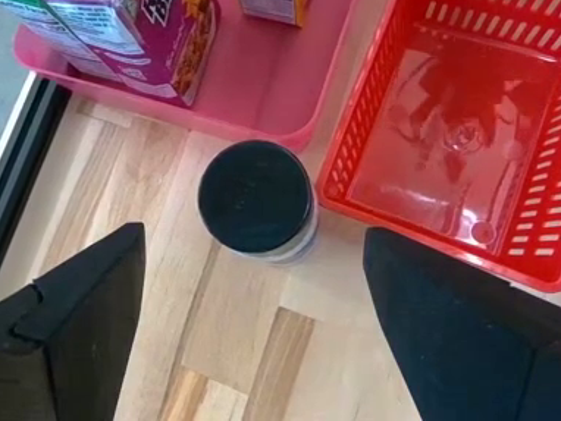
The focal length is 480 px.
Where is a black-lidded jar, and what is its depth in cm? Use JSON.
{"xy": [256, 198], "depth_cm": 18.3}
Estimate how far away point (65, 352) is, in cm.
6.4
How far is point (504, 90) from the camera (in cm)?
27.6
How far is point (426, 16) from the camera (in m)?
0.289
